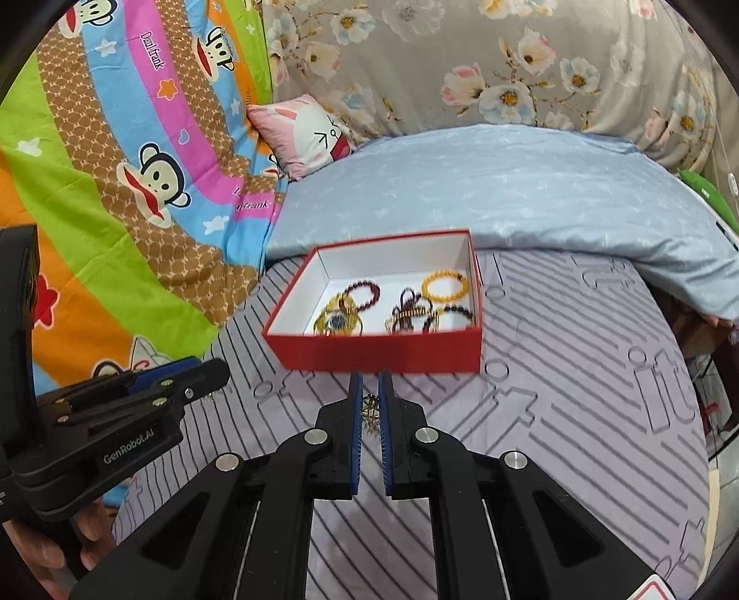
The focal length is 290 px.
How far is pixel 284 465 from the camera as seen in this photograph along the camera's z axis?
0.212 ft

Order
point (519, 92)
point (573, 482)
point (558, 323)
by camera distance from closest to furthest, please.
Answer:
point (573, 482) < point (558, 323) < point (519, 92)

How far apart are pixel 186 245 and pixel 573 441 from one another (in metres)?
0.67

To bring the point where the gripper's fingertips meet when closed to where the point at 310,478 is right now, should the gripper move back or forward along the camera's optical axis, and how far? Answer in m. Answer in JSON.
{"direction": "back", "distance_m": 0.064}

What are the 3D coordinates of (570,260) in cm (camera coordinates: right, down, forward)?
(30.2, -7.7, 35.2)

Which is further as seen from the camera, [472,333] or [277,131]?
[277,131]

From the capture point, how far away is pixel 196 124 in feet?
1.74

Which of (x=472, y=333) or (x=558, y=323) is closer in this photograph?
(x=472, y=333)

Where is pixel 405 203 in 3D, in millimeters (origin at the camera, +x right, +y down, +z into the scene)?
(67, -210, 534)

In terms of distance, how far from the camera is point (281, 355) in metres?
0.32

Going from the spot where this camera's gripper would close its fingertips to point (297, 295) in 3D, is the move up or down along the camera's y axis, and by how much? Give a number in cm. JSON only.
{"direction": "up", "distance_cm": 5.7}

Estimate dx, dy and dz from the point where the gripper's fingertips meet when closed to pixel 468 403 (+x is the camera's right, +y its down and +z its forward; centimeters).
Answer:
(9.1, 5.1, 12.1)

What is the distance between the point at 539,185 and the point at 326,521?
671 mm

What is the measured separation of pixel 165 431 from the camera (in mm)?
83

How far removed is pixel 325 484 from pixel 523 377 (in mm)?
249

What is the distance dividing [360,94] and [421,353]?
1.12 meters

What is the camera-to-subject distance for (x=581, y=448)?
17.8 centimetres

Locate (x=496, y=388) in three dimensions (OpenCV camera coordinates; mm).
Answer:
(121, 76, 252)

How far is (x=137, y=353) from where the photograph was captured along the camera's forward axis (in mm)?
306

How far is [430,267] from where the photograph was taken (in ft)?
1.34

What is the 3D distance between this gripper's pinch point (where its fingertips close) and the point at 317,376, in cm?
20.7

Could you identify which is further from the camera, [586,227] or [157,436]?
[586,227]

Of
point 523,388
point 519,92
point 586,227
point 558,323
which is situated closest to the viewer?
point 523,388

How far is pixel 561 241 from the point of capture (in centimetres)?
35.9

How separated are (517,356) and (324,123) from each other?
3.469 feet

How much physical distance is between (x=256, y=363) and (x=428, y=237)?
0.29 meters

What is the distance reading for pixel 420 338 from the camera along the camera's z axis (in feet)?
0.81
